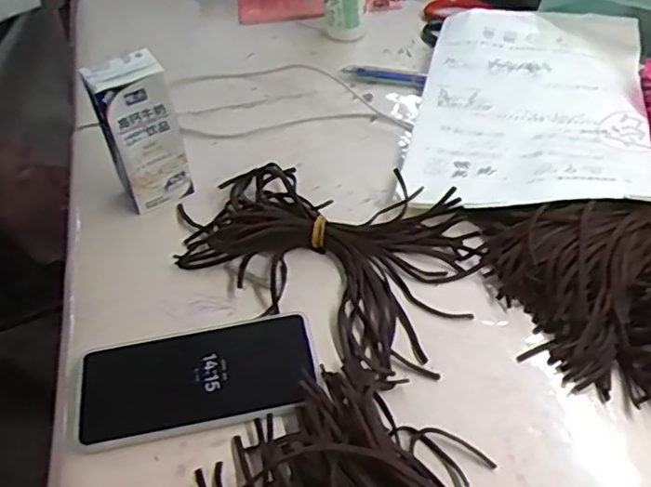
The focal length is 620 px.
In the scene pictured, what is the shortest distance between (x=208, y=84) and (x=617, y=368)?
0.49 metres

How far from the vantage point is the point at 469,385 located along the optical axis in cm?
43.1

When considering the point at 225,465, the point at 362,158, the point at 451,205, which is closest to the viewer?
the point at 225,465

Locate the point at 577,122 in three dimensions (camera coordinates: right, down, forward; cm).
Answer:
(23.7, -11.4, 58.6)

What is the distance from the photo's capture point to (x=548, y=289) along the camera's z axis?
452 mm

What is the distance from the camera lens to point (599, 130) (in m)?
0.57

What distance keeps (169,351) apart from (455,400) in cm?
20.6

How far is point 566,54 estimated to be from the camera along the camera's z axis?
643 mm

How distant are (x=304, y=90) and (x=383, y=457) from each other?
1.363ft

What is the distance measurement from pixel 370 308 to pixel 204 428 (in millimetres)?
150

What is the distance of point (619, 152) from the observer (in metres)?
0.55

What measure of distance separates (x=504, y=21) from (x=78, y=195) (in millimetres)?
471

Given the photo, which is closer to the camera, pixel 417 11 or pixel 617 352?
pixel 617 352

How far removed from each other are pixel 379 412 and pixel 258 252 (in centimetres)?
16.7

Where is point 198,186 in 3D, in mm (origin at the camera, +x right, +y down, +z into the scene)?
(-115, -52, 564)

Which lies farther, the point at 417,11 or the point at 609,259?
the point at 417,11

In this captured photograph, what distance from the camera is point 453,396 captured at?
42.6 centimetres

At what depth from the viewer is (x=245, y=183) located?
561 mm

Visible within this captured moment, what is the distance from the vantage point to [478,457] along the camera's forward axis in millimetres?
395

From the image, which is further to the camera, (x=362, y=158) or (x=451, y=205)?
(x=362, y=158)

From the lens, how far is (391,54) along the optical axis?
71.1 cm

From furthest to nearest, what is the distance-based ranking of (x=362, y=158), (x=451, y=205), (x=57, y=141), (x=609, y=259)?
(x=57, y=141)
(x=362, y=158)
(x=451, y=205)
(x=609, y=259)

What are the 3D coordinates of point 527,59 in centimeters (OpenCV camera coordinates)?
(20.8, -18.9, 63.9)
